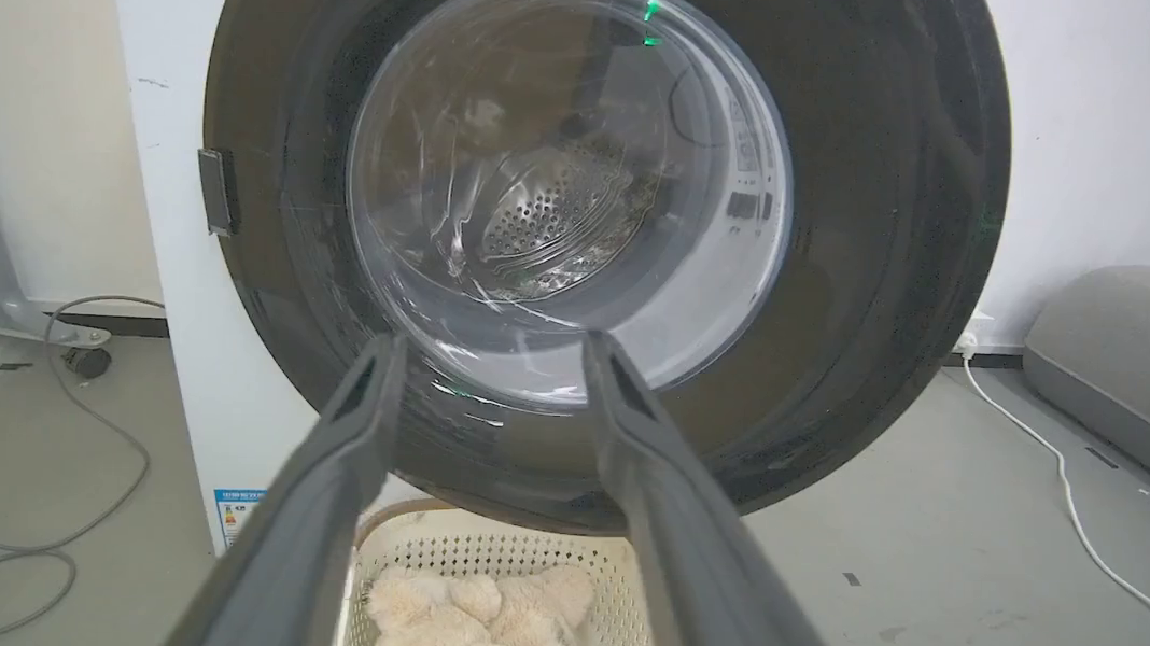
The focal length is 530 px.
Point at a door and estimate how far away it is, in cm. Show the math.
Location: (897, 212)
Edge pixels: (218, 239), (999, 239)
Size in the image = 999 − 218 = 781 px
Physical size ≈ 48.9 cm
Depth = focal length × physical size / size in the image = 530 × 48.9 / 781 = 33.2 cm
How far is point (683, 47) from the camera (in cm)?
39.4
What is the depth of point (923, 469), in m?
0.939
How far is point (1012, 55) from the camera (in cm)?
92.5
